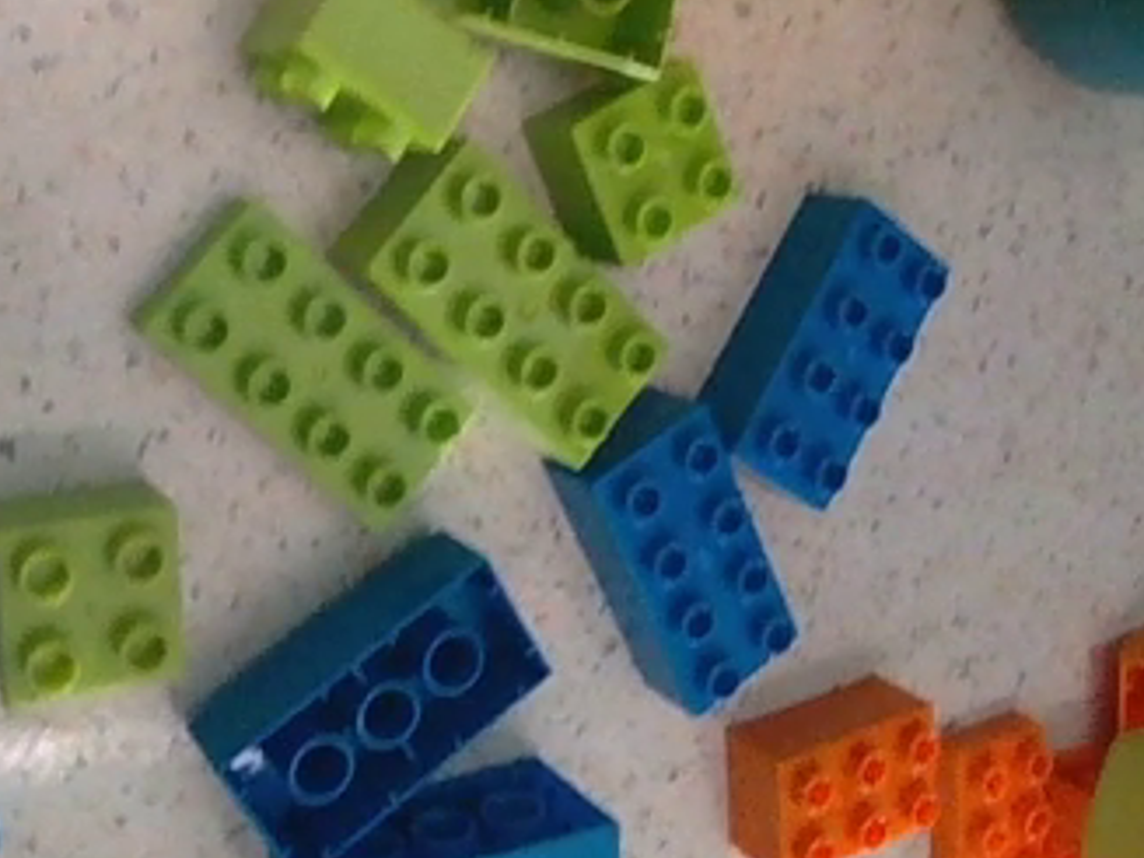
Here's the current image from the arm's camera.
[request] If the blue lego seen at (655,506) were shoved straight away from the lime brick seen at (446,243), which way would it slide in the camera's view, right or left?
(A) right
(B) left
[reply] A
[request] If paint floods the photo upward from the bottom, does the small blue brick seen at (344,716) stay clear of it longer than the blue lego seen at (655,506)?
(A) yes
(B) no
[reply] B
[request] To crop this photo so the small blue brick seen at (344,716) stays in but the blue lego seen at (655,506) is cut off, which side should I trim from, left or right?
(A) right
(B) left
[reply] A
[request] After mirroring the image top-to-bottom, which would appear higher, the lime brick seen at (446,243) or the blue lego seen at (655,506)?
(A) the lime brick
(B) the blue lego
[reply] B
[request] Trimming the image upward from its lower edge, which of the lime brick seen at (446,243) or the small blue brick seen at (344,716) is the first to be trimmed off?
(A) the lime brick
(B) the small blue brick
[reply] B
